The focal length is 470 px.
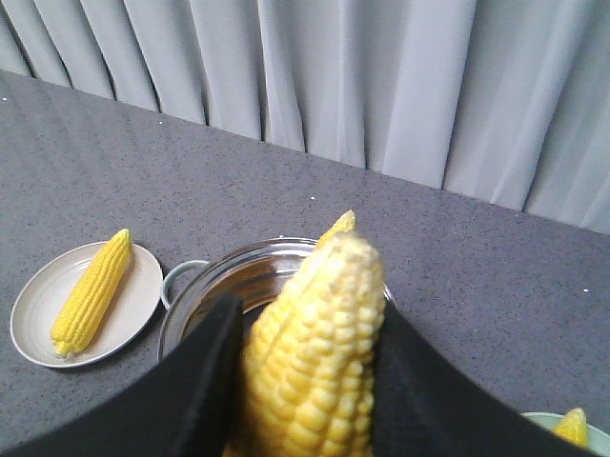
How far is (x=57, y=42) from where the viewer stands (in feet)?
3.185

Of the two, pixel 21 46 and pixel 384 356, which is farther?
pixel 21 46

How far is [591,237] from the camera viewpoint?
67.6 cm

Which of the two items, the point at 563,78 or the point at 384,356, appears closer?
the point at 384,356

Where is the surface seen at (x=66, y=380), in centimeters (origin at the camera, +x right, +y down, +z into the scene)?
(-29.2, 20.4, 58.1)

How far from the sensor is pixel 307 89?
78.1cm

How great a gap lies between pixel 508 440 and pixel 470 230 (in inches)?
26.68

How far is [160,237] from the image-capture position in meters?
0.734

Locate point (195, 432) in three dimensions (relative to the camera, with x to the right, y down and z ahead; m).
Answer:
(-0.015, 0.030, 0.065)

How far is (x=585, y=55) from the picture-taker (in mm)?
532

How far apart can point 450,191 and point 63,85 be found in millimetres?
894

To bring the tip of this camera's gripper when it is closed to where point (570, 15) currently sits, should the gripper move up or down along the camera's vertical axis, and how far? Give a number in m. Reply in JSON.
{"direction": "up", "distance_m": 0.244}

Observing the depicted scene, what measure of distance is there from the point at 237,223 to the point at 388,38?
350 millimetres

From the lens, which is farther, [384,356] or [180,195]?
[180,195]

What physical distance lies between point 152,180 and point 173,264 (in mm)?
206

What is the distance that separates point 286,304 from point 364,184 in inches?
27.63

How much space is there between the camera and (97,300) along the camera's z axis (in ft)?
2.010

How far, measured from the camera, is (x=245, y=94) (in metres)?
0.833

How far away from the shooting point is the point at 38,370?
59.3 centimetres

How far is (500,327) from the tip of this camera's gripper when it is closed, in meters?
0.538

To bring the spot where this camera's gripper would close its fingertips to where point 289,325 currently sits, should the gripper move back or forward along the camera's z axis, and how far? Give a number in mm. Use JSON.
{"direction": "back", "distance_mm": 26}

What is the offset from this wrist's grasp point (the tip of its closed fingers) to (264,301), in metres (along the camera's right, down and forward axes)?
(-0.046, 0.070, 0.419)

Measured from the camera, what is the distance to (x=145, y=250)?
68.4 centimetres

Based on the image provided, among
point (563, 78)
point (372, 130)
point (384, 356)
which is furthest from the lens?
point (372, 130)

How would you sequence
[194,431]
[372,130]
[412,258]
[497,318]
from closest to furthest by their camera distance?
[194,431], [497,318], [412,258], [372,130]

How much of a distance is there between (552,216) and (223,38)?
578 mm

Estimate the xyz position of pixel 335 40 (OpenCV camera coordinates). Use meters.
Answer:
(0.046, -0.254, 0.684)
